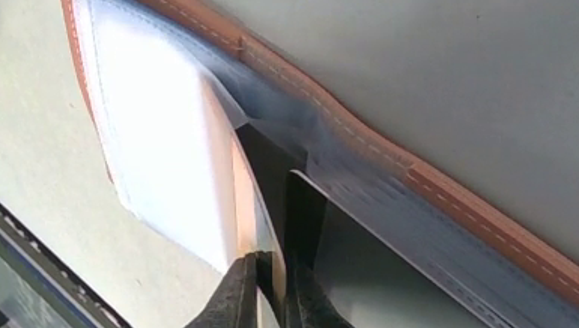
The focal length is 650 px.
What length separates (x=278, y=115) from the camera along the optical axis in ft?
0.442

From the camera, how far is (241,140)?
13.9 centimetres

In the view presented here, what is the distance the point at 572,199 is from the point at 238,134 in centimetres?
6.8

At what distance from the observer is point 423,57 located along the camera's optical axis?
105 millimetres

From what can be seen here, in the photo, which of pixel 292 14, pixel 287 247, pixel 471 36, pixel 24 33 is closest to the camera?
pixel 471 36

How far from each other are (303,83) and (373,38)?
2.1 centimetres

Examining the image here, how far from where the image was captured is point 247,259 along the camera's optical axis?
0.457 feet

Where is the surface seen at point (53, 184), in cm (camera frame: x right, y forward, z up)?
(-11.3, 30.6, -1.0)

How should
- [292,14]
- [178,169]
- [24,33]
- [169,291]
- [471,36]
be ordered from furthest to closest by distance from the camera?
[169,291]
[24,33]
[178,169]
[292,14]
[471,36]

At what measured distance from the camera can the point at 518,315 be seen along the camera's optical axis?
115 mm

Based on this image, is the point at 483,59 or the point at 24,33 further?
the point at 24,33

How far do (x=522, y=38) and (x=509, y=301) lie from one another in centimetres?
4.9

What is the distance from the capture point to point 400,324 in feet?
0.459

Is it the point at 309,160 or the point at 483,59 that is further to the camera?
the point at 309,160

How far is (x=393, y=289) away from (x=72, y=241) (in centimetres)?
26.0

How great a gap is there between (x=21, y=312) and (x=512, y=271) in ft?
2.346

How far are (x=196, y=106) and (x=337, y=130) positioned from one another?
0.144 ft

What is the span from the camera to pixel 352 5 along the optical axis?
10.8 centimetres

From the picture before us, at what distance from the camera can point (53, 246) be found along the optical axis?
0.398 meters

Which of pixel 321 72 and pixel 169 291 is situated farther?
pixel 169 291

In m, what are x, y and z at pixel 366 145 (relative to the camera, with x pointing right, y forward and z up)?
(0.014, 0.124, 0.003)

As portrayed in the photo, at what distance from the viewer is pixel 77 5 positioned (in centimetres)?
15.9

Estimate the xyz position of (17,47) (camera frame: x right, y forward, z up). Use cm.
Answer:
(-9.4, 22.5, 4.0)
